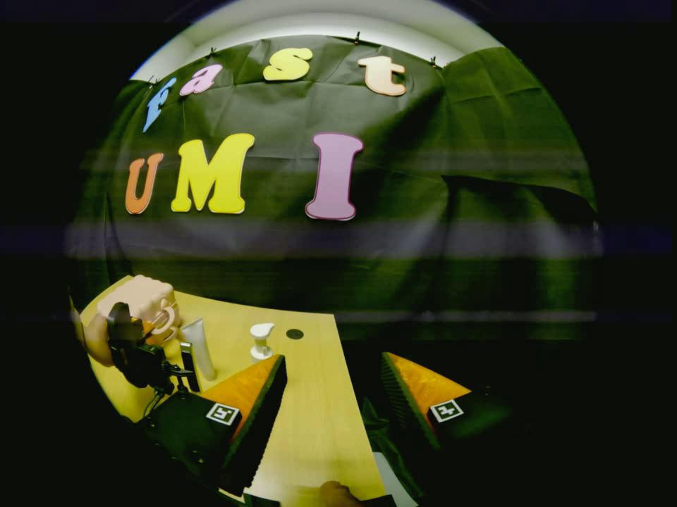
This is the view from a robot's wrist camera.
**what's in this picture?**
A fisheye view past two gripper fingers shows a table with a few objects on it and a dark cloth backdrop with colorful letters.

**Give me the range from the camera to the point at 261,341. (in centimetres)**
37.3 centimeters

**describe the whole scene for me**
A round fisheye image looks over a light wooden table, with two orange and black gripper fingers carrying square markers in the foreground. Some small items and a black device sit toward the left side of the table. Behind it hangs a dark, creased cloth with large colored letters attached.

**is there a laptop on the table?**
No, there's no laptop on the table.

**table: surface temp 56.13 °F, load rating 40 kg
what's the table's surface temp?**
56.13 °F

**Check which of pixel 340,233 and the tube at 199,346 is farther from the camera.**
Pixel 340,233

